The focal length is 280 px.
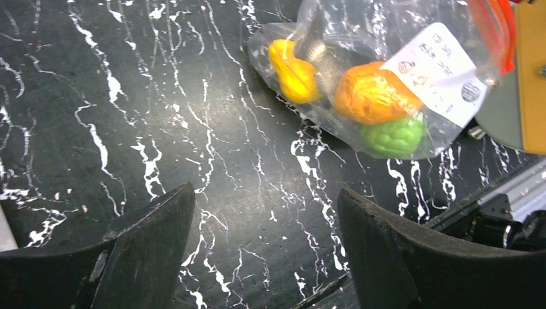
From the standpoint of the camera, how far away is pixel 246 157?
35.8 cm

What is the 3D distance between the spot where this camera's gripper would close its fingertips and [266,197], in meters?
0.221

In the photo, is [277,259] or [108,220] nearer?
[108,220]

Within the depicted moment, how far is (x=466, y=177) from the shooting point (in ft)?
1.654

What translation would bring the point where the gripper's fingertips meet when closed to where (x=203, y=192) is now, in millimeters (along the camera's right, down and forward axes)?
(-77, 25, 189)

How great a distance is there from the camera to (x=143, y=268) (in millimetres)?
92

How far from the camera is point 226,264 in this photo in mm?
349

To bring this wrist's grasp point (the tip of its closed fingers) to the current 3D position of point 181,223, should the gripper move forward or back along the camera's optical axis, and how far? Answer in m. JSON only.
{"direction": "back", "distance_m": 0.019}

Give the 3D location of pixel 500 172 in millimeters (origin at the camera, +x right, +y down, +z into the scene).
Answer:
(456, 31, 539)

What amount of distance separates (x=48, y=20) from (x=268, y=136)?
26.7 cm

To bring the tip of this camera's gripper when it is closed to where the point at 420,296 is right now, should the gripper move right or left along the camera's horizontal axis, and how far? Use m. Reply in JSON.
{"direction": "right", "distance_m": 0.039}

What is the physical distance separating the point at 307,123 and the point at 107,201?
26.4cm

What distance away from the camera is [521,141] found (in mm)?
411

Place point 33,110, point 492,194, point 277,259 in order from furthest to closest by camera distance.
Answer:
point 492,194 > point 277,259 > point 33,110

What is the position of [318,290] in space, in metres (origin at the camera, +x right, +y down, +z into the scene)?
(0.072, 0.190, 0.397)

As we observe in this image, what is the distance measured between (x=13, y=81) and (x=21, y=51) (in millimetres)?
31

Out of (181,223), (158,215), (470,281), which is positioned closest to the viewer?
(470,281)

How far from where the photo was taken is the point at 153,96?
1.044 feet

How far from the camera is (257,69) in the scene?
1.177ft

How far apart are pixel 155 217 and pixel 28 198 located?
0.268 m

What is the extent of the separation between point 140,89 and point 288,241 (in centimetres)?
26.6

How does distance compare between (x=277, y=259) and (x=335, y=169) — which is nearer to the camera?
(x=277, y=259)

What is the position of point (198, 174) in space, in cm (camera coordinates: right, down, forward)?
(-8.4, 2.1, 33.6)

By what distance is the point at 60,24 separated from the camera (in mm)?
286

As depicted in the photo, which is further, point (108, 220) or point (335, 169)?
point (335, 169)

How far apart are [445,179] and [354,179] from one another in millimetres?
195

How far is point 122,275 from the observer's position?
0.259 feet
